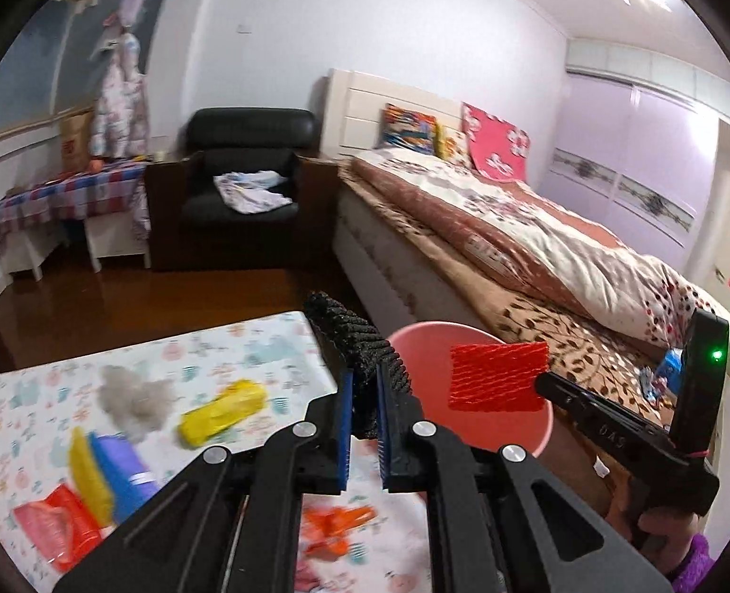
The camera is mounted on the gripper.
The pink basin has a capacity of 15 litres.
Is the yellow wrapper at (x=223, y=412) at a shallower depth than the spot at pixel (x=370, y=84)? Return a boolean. True
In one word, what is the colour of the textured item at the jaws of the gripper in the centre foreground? Black
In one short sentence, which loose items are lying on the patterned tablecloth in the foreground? There is a grey fluffy clump, a crumpled yellow wrapper, yellow, blue and purple pieces, and red and orange scraps.
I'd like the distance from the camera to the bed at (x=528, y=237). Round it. 56 centimetres.
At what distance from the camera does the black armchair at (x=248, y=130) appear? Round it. 138 centimetres.
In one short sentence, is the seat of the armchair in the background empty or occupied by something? The seat is occupied by a piece of light-coloured fabric.
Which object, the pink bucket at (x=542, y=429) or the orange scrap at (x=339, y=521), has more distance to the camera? The pink bucket.
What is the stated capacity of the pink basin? 15 litres
